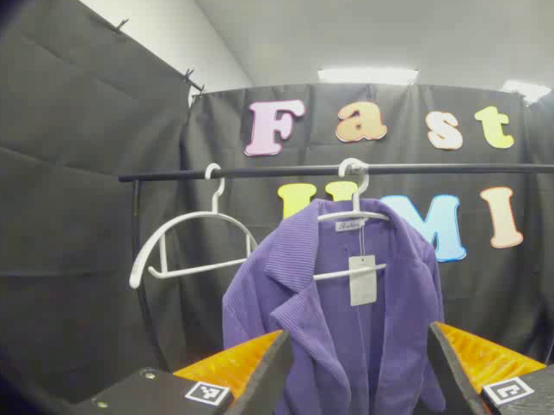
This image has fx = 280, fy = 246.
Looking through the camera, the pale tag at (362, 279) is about 429 mm away.
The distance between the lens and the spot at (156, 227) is 1064 mm.
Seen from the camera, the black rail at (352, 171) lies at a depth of 436 mm.
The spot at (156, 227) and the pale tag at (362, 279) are 906 mm apart.
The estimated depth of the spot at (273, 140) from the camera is 1251 mm.
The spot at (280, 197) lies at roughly 1171 mm from the camera.
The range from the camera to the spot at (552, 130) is 664 mm.
